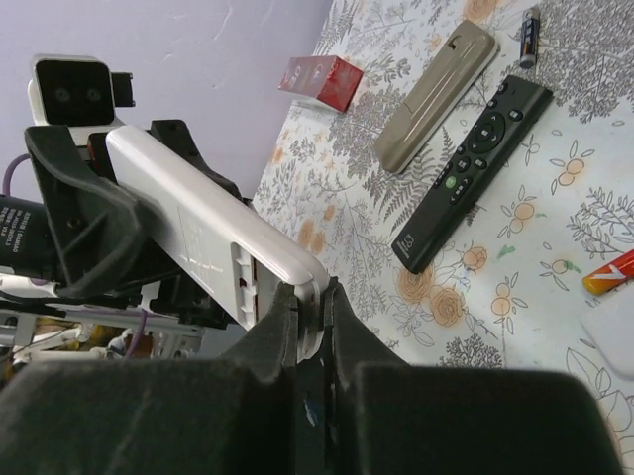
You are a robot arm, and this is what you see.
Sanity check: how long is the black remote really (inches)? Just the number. 5.8
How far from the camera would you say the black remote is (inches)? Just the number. 9.7
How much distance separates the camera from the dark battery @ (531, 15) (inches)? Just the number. 10.4
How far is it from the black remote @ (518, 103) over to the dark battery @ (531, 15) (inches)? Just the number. 2.8
